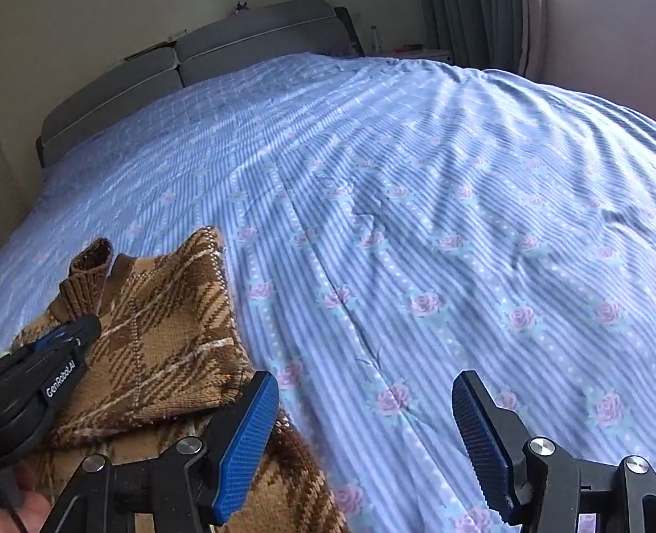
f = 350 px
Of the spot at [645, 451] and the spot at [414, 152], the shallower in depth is the spot at [645, 451].
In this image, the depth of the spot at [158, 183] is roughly 56.1 centimetres.
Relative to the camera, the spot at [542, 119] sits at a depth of 40.8 centimetres.
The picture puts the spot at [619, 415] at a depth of 13.6 centimetres.
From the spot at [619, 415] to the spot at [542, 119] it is 43.1 centimetres.
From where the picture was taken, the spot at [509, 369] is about 18.6 centimetres away.
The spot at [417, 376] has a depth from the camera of 20.1 centimetres.
